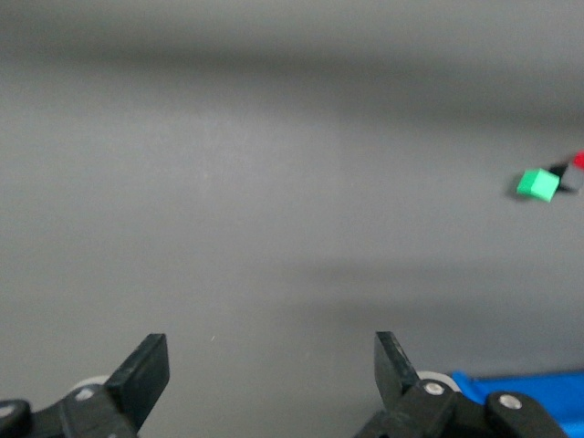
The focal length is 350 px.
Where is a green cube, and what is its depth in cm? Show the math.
Position in the image: (538, 182)
Opposite edges: (534, 197), (543, 169)
Size in pixels = √((543 - 534)² + (197 - 169)²) = 29 px
Actual size ≈ 4.3 cm
Distance from the camera = focal length × actual size / size in pixels = 350 × 4.3 / 29 = 51.9 cm
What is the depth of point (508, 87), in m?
0.553
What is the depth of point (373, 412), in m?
0.604
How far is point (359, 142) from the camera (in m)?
0.558
